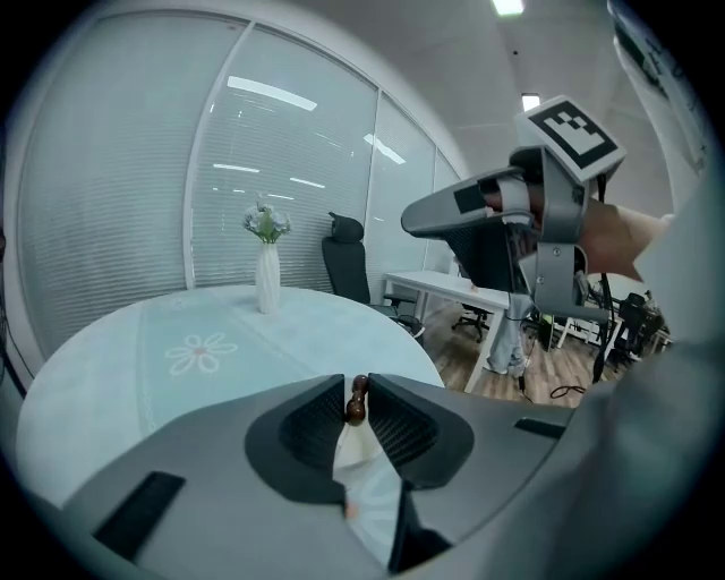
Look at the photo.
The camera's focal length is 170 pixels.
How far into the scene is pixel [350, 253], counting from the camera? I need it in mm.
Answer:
1086
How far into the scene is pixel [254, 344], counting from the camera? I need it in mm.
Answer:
334
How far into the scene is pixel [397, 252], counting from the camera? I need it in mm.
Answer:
1647
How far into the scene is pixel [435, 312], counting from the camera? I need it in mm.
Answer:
2735
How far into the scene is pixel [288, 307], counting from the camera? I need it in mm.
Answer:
560
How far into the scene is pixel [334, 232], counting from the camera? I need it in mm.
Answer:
905
